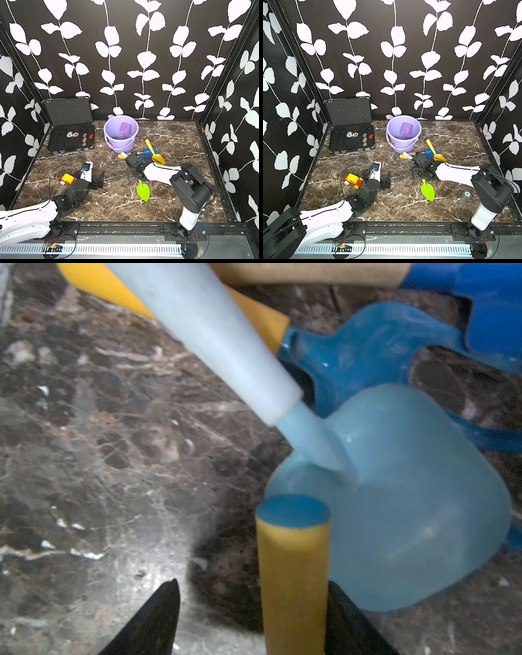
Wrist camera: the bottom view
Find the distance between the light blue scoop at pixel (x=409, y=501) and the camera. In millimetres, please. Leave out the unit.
92
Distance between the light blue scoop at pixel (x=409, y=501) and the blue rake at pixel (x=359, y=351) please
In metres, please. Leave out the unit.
0.061
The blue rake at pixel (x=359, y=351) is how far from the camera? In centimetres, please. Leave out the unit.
9.7
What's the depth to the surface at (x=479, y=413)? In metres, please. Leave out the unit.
0.108
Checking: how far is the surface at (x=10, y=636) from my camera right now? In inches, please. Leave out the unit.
4.0
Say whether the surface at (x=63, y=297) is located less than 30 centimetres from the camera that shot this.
yes
